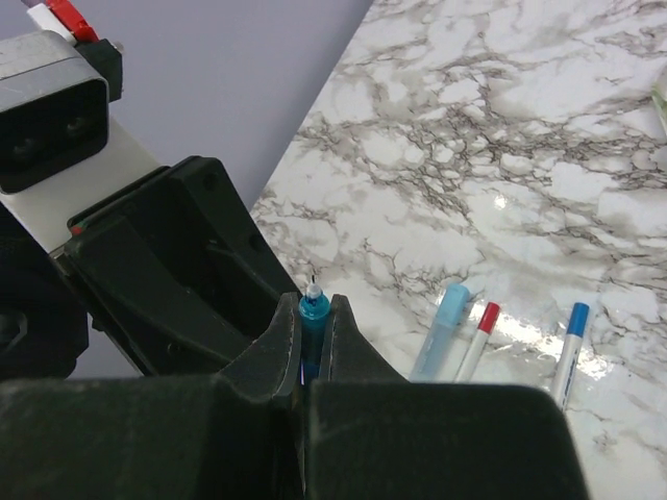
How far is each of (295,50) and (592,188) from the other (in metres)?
0.517

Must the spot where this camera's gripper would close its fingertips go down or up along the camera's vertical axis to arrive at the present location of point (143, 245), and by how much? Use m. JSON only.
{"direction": "up", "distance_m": 0.022}

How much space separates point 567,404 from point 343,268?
291mm

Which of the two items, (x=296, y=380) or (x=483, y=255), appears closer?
(x=296, y=380)

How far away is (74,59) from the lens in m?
0.130

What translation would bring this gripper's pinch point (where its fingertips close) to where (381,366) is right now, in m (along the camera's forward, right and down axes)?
(-0.065, 0.015, 0.004)

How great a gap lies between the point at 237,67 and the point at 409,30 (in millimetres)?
278

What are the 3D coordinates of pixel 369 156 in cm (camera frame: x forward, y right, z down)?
(58.9, 4.8, -13.7)

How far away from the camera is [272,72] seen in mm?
678

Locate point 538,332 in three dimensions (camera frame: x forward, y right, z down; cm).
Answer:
(38.3, 19.0, 7.6)

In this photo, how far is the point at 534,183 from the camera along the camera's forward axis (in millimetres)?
439

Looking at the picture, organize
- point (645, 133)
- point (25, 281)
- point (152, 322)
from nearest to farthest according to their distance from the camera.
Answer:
point (152, 322)
point (25, 281)
point (645, 133)

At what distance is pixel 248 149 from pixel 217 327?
58.5cm

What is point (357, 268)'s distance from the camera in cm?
52.7

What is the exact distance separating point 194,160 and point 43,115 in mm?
58

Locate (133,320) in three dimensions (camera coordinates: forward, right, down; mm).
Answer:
(153, -76, 26)

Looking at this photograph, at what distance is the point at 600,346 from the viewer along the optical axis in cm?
35.1

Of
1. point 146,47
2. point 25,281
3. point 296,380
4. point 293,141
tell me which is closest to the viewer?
point 296,380

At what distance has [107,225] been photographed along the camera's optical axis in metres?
0.146

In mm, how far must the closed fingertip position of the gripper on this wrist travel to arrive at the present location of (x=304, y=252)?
442

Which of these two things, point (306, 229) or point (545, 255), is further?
point (306, 229)

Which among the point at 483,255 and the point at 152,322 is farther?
the point at 483,255

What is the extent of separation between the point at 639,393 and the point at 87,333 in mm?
408

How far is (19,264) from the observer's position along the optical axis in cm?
19.7

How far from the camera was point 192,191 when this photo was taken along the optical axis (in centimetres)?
16.6

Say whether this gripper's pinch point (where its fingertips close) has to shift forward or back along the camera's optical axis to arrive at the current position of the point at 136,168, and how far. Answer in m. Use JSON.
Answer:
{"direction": "forward", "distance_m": 0.021}

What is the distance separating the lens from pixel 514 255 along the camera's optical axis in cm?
42.2
